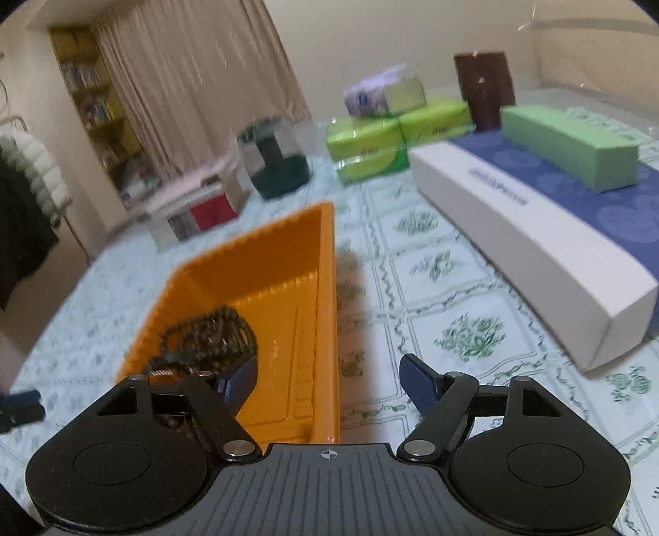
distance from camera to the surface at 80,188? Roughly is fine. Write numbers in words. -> Fifty-three inches
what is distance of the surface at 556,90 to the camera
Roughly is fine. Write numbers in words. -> Thirty-one inches
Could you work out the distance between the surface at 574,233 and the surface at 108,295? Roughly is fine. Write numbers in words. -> Thirty inches
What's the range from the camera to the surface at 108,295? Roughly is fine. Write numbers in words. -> Twenty-one inches
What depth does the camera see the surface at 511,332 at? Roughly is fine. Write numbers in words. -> Seven inches
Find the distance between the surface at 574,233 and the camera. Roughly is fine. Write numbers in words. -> Six inches
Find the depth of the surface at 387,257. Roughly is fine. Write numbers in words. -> Twelve inches
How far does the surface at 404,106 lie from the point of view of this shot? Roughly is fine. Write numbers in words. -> Eighteen inches
